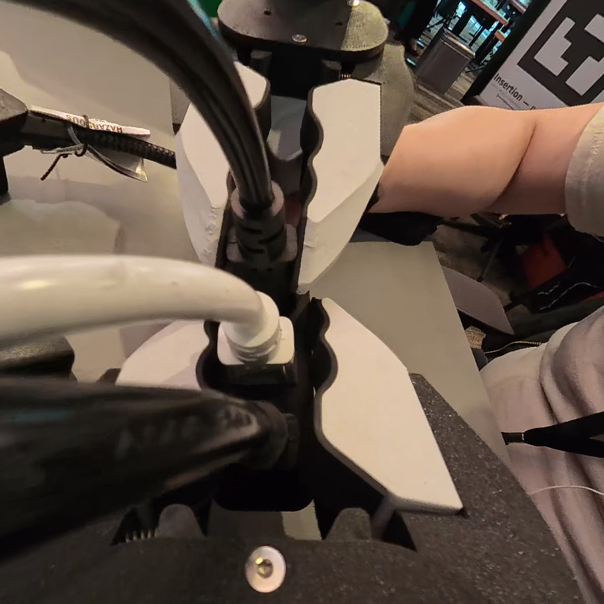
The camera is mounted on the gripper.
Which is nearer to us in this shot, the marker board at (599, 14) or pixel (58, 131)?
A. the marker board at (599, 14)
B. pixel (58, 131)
B. pixel (58, 131)
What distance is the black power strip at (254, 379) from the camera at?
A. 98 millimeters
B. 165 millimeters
A. 98 millimeters
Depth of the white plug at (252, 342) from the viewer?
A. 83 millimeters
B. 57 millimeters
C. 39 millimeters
A. 83 millimeters
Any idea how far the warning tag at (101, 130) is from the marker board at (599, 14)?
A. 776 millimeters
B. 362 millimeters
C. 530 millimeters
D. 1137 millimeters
A. 776 millimeters
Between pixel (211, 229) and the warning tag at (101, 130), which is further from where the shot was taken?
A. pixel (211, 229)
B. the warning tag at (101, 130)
B. the warning tag at (101, 130)
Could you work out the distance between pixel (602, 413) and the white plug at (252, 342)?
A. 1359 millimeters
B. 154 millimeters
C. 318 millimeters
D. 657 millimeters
C. 318 millimeters
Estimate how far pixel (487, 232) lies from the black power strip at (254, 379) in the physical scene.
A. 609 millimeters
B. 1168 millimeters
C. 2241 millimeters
C. 2241 millimeters
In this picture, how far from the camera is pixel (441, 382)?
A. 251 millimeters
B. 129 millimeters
A. 251 millimeters
